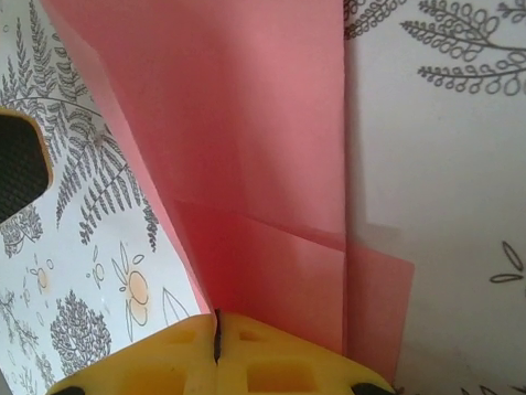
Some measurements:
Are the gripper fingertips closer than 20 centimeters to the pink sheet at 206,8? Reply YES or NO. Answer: YES
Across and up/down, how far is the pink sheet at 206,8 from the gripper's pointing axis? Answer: 0.2 centimeters to the left / 6.4 centimeters up
